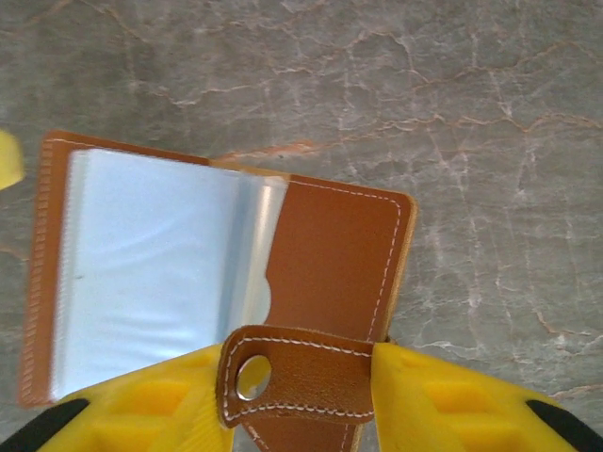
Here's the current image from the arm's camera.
(1) The point at (409, 409) vs the point at (440, 306), which is nearer the lens?
Options: the point at (409, 409) | the point at (440, 306)
Solution: the point at (409, 409)
(2) how far away is the point at (203, 187) from the camera in this shot
Options: 9.1 centimeters | 23.0 centimeters | 5.7 centimeters | 14.4 centimeters
Solution: 14.4 centimeters
(3) How far back from the lens is the point at (523, 217)?
Options: 14.1 centimeters | 8.9 centimeters
Solution: 14.1 centimeters
(4) depth from camera for the point at (372, 56)
Options: 22.2 centimeters | 9.7 centimeters | 6.4 centimeters | 14.6 centimeters
Solution: 14.6 centimeters
